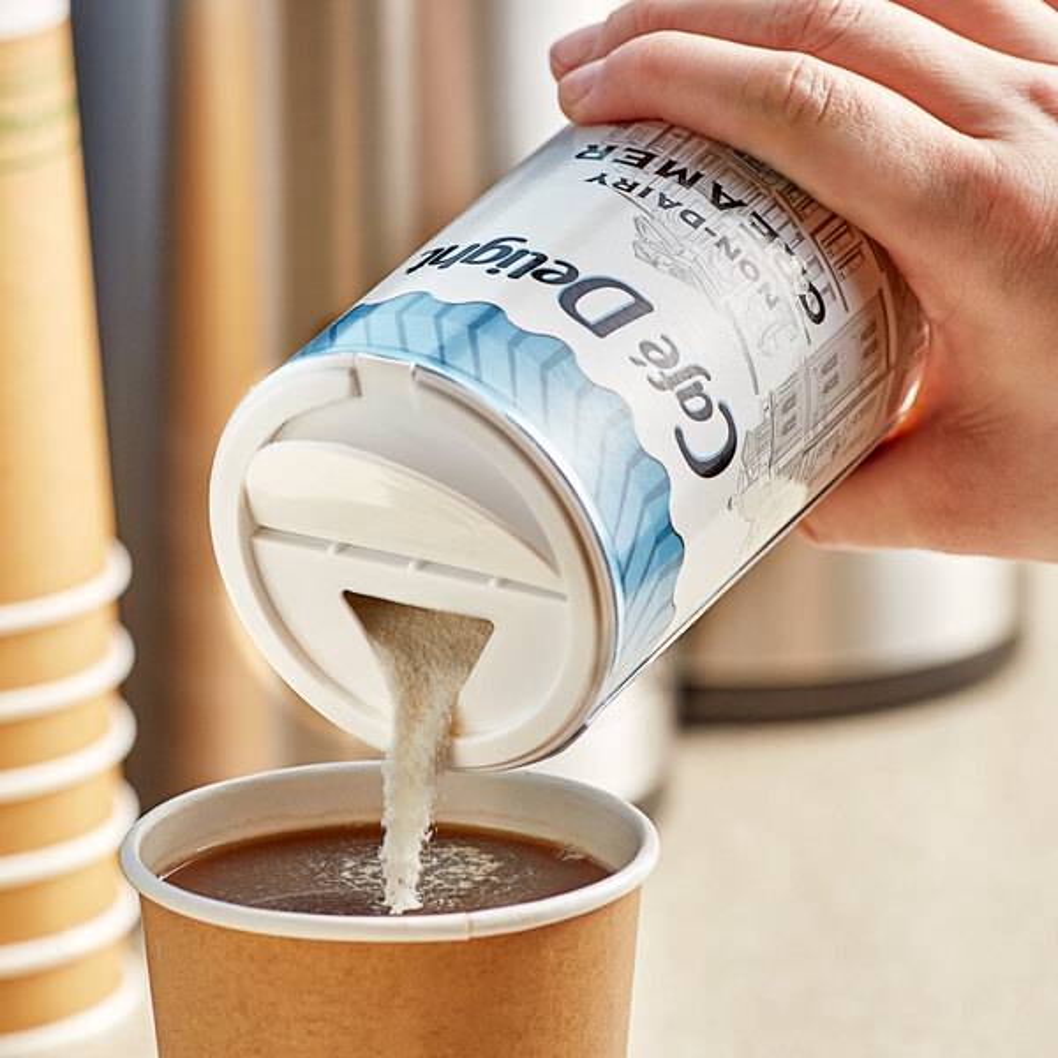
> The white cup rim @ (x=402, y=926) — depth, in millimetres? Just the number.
422
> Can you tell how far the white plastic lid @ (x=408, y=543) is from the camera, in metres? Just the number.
0.445
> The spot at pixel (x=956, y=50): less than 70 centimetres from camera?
yes
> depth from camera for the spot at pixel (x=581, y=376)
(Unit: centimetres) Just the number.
44.0
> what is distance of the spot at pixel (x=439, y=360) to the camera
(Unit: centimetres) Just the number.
43.1
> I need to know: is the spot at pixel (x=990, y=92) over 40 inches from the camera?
no
